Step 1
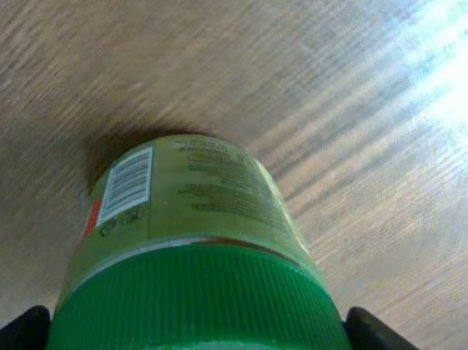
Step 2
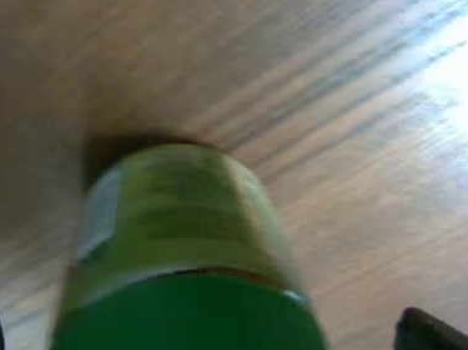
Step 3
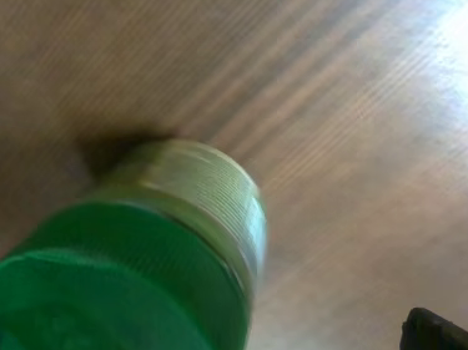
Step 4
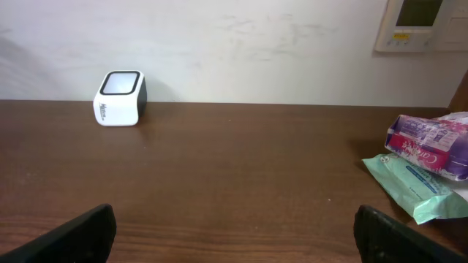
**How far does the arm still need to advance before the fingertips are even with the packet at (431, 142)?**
About 19.3 cm

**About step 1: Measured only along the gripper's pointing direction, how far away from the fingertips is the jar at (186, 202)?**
About 1.0 cm

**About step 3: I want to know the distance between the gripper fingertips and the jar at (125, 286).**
About 2.0 cm

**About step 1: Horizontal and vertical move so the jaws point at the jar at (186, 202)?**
Left: 0.1 cm, then up: 2.9 cm

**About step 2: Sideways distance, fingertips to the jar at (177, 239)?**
Left: 0.3 cm

